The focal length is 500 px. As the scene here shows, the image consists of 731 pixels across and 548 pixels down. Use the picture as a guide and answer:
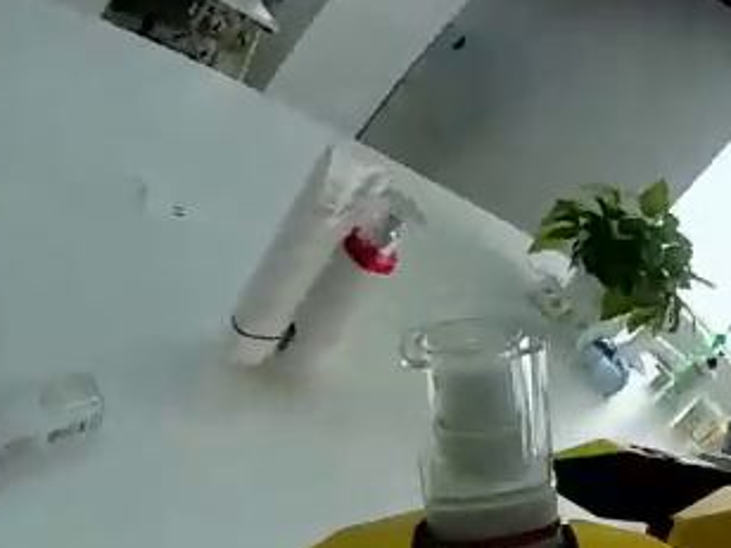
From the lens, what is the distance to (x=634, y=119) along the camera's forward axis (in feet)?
7.707

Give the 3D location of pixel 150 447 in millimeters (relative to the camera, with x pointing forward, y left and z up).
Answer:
(267, 133, -98)

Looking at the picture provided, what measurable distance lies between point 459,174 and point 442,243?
88.40 inches

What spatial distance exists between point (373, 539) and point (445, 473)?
2.1 centimetres

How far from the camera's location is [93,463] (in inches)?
9.22

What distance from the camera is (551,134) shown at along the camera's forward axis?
2.682 metres

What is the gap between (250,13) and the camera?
2.064 meters

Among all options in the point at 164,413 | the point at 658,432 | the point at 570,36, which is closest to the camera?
the point at 164,413

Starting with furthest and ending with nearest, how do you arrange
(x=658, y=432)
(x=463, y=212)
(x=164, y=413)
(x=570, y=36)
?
(x=570, y=36), (x=463, y=212), (x=658, y=432), (x=164, y=413)

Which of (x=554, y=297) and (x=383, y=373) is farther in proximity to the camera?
(x=554, y=297)

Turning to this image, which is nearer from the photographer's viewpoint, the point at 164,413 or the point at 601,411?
the point at 164,413

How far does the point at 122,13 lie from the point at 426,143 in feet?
7.302

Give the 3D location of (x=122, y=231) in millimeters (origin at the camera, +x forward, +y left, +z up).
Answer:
(401, 216, 37)

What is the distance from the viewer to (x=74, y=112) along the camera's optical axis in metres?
0.484

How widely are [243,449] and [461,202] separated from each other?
116.1 centimetres

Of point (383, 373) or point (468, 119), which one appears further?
point (468, 119)

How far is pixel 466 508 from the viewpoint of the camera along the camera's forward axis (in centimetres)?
9.2

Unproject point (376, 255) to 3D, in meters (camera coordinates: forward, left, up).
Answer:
(0.348, -0.007, 0.013)

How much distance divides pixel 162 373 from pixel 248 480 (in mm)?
91

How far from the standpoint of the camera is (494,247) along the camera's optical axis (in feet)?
3.896

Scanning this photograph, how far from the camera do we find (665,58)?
2267 mm

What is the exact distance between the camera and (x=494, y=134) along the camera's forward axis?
2.952 m

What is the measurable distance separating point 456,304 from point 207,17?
9.752 feet
